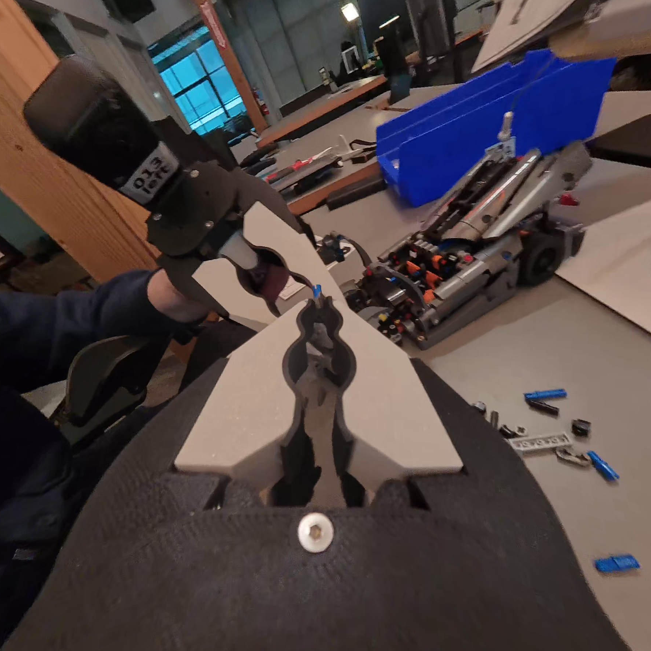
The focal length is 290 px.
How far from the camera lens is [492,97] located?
0.56 metres

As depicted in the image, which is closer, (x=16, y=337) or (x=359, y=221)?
(x=16, y=337)

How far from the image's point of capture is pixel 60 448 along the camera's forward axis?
0.34 metres

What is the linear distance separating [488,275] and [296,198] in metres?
0.57

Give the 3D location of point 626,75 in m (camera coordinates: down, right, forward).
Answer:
(-1.415, 1.696, 1.713)

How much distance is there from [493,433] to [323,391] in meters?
0.23

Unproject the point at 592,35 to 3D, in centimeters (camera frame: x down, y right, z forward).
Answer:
(-19.0, 17.4, 19.8)

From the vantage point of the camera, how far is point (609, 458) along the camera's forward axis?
170 mm

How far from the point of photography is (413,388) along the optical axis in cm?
8.3

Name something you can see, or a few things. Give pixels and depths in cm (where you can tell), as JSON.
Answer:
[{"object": "partly built grey lego car", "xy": [481, 252], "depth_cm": 26.5}, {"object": "blue bin", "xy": [462, 142], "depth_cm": 43.3}, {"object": "grey plate", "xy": [538, 442], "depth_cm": 18.4}, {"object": "blue pin", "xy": [316, 291]}]

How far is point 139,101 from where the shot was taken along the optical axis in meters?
3.93

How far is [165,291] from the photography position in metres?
0.32

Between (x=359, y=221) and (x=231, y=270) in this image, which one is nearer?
(x=231, y=270)

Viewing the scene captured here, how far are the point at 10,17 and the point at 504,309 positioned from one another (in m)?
0.87

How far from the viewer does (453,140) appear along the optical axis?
1.412 feet

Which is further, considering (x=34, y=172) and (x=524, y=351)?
(x=34, y=172)

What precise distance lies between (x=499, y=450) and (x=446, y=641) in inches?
1.57

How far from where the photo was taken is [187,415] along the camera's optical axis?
0.241ft
